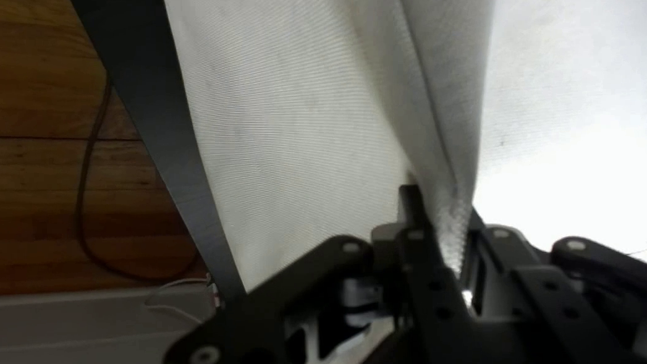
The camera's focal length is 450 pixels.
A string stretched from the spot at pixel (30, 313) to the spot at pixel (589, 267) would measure 1057 mm.
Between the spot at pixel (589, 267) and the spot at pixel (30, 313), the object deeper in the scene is the spot at pixel (30, 313).
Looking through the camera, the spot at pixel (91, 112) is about 913 mm away.
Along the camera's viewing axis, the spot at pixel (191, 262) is 1043 mm out.
